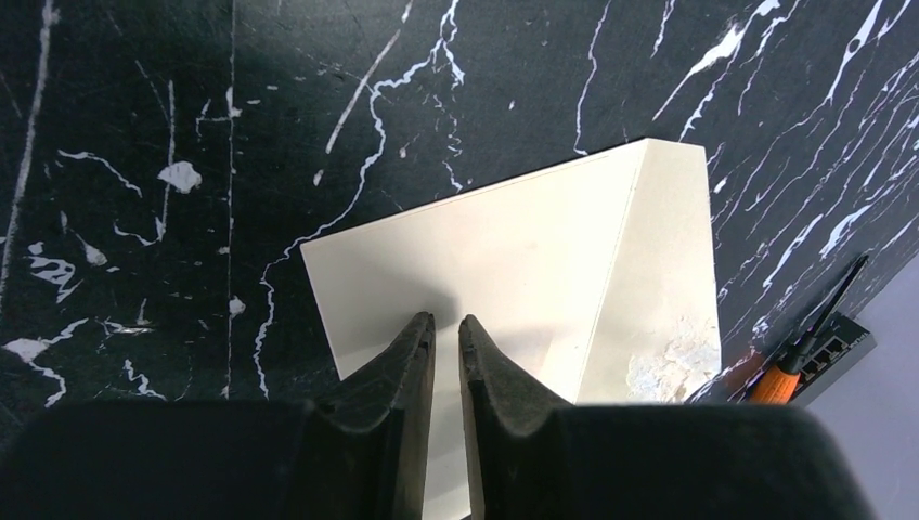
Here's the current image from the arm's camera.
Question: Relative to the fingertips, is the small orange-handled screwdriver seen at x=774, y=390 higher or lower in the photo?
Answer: lower

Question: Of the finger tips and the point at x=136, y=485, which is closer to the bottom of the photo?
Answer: the point at x=136, y=485

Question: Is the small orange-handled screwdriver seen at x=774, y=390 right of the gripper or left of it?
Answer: right

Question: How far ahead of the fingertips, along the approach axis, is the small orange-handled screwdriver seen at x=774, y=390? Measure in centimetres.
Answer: 10.1 cm

